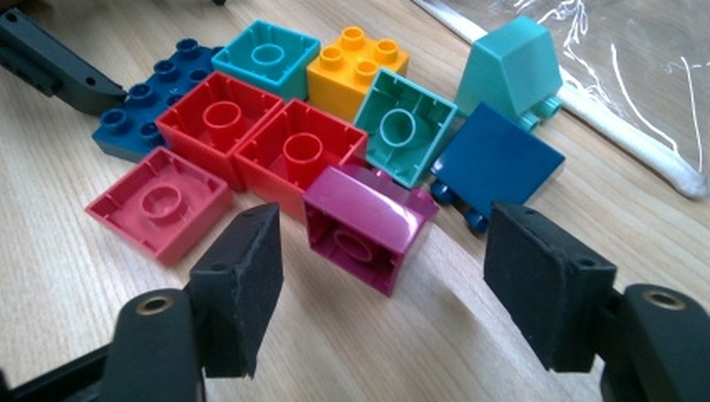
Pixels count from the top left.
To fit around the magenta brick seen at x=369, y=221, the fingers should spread 1.3 inches.
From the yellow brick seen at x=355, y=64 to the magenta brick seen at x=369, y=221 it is 2.9 inches.
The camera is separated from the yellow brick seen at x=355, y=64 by 5.5 inches.
